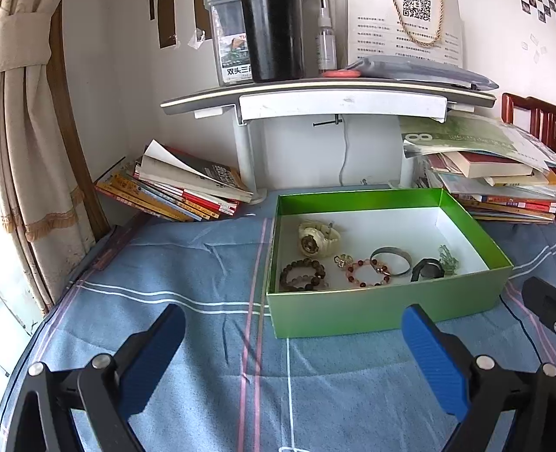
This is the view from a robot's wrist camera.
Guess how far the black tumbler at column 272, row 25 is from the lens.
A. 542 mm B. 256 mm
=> B. 256 mm
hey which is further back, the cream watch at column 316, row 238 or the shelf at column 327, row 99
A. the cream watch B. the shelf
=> A. the cream watch
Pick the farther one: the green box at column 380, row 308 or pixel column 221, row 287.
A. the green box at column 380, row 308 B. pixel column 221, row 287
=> B. pixel column 221, row 287
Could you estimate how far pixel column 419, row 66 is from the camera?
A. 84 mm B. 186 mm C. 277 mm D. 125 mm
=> C. 277 mm
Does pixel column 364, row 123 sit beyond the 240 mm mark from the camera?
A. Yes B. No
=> A. Yes
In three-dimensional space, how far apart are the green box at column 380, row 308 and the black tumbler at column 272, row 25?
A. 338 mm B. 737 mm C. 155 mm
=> A. 338 mm
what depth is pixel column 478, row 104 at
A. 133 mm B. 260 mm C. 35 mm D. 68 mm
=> B. 260 mm
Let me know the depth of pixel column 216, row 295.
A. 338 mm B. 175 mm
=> A. 338 mm
